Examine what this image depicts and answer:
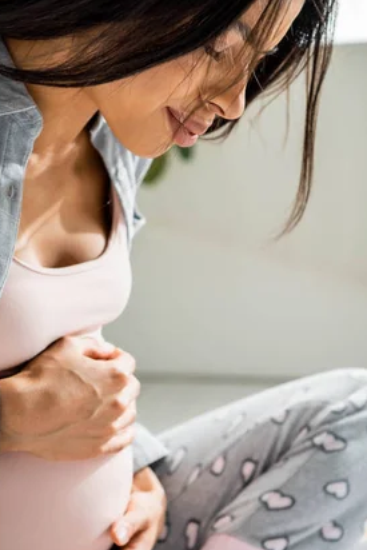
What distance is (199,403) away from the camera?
2.37 m

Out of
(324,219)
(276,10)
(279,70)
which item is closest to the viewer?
(276,10)

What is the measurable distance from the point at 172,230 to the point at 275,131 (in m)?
0.33

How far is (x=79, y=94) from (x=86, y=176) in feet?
0.39

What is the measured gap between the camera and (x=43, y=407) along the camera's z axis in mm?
900

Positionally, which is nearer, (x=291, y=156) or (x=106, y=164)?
(x=106, y=164)

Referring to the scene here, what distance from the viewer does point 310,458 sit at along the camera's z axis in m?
1.07

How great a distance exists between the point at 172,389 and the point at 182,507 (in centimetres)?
139

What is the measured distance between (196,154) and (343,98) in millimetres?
350

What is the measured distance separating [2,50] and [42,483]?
0.36 m

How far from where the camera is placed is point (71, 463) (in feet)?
3.10

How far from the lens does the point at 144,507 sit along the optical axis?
1044 mm

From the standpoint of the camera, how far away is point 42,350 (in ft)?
3.11

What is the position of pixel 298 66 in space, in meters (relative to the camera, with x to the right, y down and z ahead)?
(0.11, -0.20, 1.07)

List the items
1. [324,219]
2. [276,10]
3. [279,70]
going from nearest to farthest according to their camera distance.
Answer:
[276,10], [279,70], [324,219]

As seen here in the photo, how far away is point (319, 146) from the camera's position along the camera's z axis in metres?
2.47

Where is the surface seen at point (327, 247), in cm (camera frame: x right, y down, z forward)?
(33, -6, 249)

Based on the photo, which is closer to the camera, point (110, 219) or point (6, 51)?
point (6, 51)

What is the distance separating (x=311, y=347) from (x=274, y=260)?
218mm

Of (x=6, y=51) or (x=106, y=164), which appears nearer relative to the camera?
(x=6, y=51)

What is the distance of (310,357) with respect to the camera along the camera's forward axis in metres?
2.53

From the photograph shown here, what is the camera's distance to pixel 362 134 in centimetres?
245

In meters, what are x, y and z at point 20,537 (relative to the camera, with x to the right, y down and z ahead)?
(-0.14, 0.22, 0.93)
